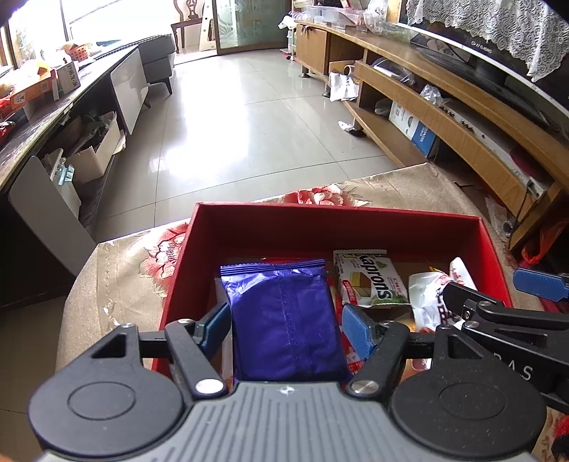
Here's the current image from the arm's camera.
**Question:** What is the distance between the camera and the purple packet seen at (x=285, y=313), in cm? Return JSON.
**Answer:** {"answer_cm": 16.7}

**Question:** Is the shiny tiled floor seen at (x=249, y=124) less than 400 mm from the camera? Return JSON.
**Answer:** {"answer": false}

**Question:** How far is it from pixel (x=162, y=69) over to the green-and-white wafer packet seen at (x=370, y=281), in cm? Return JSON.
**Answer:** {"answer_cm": 156.9}

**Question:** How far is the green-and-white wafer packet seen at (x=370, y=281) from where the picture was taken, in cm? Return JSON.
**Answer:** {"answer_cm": 21.6}

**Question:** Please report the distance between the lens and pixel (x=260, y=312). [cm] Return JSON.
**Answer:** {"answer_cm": 16.5}

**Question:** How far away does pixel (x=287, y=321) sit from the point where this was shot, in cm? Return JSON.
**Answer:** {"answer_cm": 16.4}

